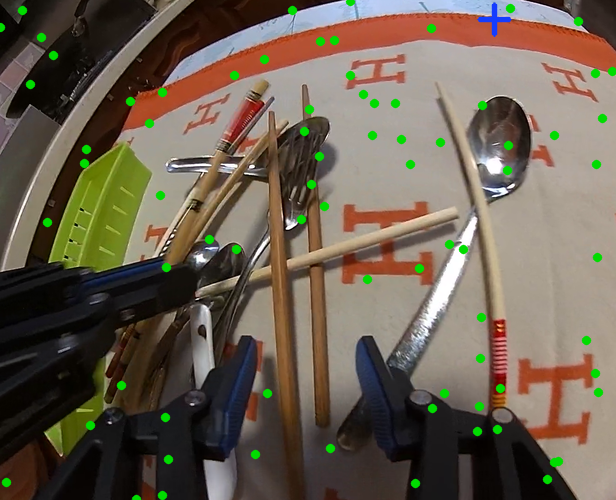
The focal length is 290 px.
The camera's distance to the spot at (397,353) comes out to 0.117m.
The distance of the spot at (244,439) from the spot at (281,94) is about 0.256m.
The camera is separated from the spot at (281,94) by 0.222m.
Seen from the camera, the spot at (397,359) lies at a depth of 0.116m.
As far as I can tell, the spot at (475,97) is 0.152m from the camera.
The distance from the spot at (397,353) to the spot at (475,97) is 0.174m.
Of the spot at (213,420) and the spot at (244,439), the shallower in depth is the spot at (213,420).
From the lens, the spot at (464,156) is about 0.132m away.
